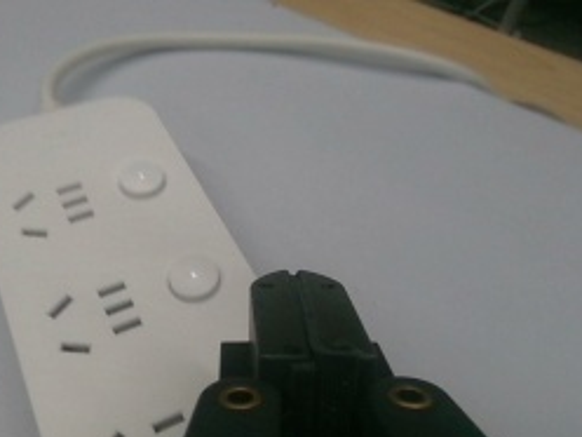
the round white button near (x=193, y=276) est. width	1.4 cm.
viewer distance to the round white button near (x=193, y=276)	14.5 cm.
